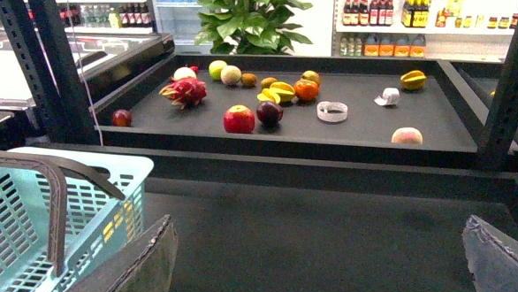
Expressed in the hand's own frame, the displacement to the basket at (89, 242) is 24.6 cm to the left, 24.8 cm down and 23.5 cm forward.
